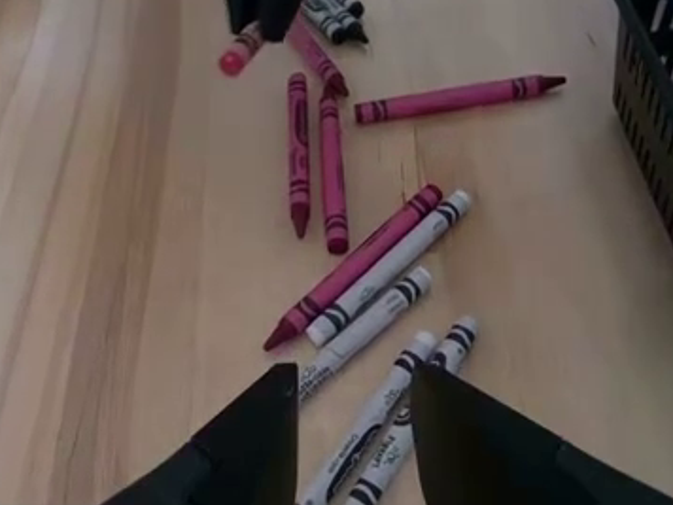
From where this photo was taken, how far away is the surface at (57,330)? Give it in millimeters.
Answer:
Estimated at 227 mm.
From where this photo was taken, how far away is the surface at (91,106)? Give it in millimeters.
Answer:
Estimated at 301 mm.
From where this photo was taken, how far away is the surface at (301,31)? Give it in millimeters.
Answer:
Estimated at 313 mm.
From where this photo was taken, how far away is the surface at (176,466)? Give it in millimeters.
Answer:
Estimated at 65 mm.
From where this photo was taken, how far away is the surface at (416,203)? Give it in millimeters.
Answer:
Estimated at 240 mm.
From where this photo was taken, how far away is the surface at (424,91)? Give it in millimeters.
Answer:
Estimated at 276 mm.
